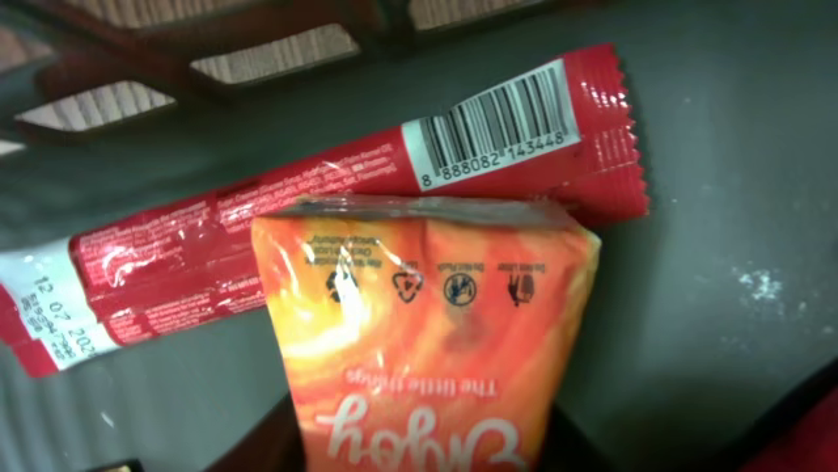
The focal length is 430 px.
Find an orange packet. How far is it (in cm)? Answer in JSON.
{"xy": [428, 289], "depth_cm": 5.9}
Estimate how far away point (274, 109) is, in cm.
9.5
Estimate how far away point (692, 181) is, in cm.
8.6
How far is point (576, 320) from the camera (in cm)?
6.0
